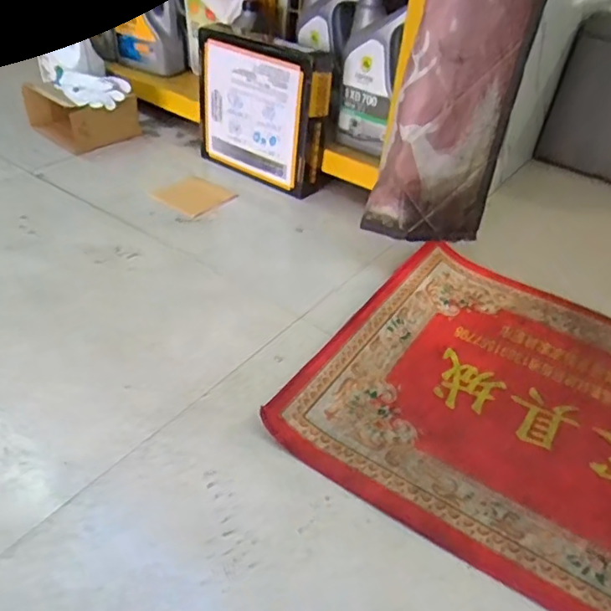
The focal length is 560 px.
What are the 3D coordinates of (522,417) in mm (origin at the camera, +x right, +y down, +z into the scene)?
(321, 165, 830)

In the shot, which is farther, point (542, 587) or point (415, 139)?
point (415, 139)

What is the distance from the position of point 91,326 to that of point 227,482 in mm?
371

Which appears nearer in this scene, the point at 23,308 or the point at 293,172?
the point at 23,308

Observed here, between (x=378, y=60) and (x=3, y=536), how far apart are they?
1049mm

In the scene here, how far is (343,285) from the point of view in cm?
102.3

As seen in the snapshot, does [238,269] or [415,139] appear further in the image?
[238,269]

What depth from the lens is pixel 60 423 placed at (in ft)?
2.482

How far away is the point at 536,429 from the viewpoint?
815mm

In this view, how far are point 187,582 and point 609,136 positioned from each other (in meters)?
1.371

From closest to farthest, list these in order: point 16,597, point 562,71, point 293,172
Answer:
point 16,597, point 293,172, point 562,71

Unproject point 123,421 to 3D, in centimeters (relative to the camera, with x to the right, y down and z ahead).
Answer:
(-24.9, 15.8, 76.7)

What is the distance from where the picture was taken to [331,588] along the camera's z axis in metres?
0.619

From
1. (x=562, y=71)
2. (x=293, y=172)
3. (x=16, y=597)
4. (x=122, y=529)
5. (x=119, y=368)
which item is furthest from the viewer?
(x=562, y=71)

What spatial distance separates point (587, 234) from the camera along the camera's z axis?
1630 mm

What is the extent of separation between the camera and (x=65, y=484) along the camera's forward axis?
2.271ft

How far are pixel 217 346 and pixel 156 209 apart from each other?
45.3 cm

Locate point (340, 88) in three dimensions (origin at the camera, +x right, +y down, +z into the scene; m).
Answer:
(0.079, -0.491, 1.271)

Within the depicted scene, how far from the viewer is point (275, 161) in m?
1.305

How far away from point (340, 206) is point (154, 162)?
0.491 meters

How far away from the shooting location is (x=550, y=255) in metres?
1.719

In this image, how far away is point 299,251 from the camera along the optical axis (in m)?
1.158

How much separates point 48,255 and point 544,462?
0.913m
